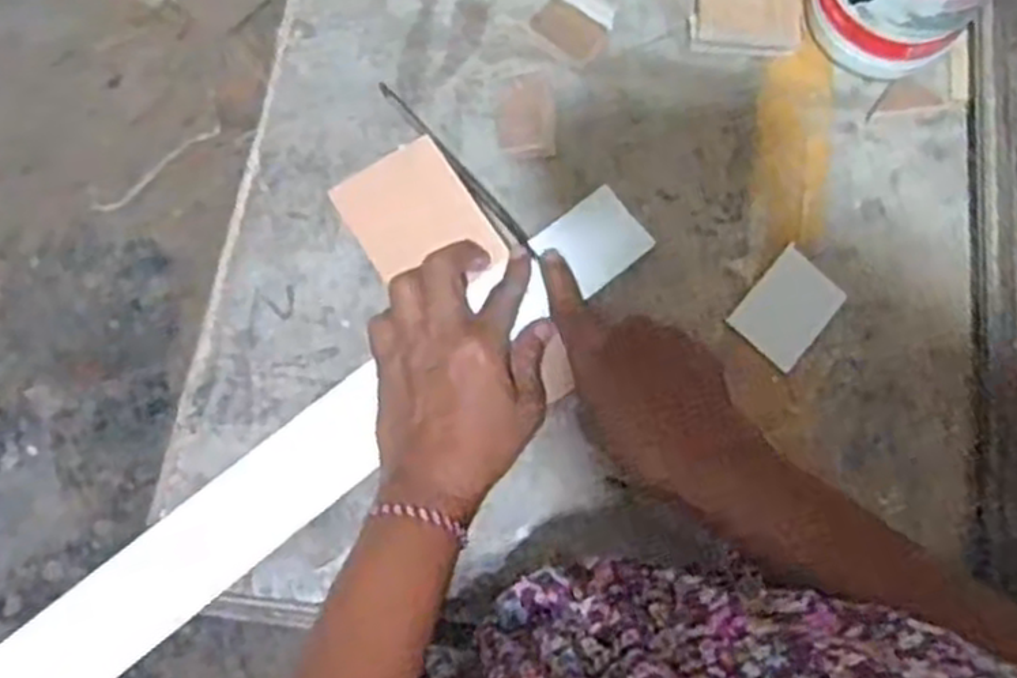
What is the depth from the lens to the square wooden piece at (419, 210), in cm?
53.0
